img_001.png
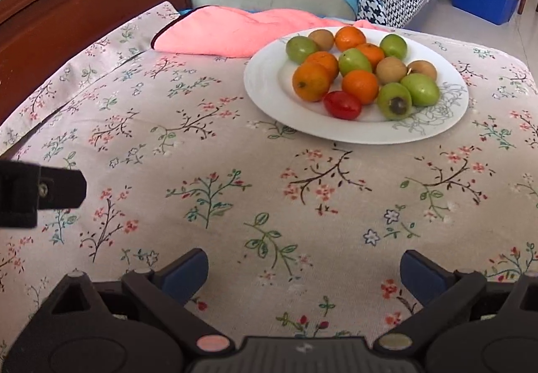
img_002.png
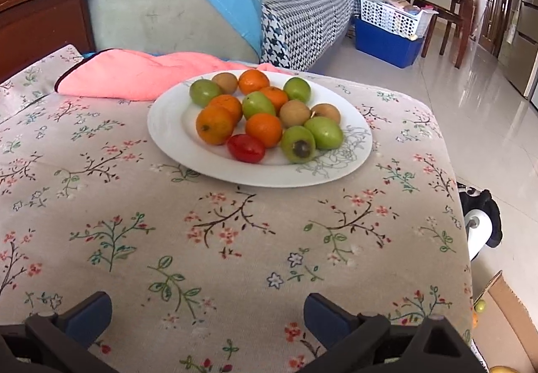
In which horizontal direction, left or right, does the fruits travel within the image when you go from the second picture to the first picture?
Right.
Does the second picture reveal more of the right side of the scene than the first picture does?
Yes.
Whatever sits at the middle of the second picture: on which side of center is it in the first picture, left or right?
Right.
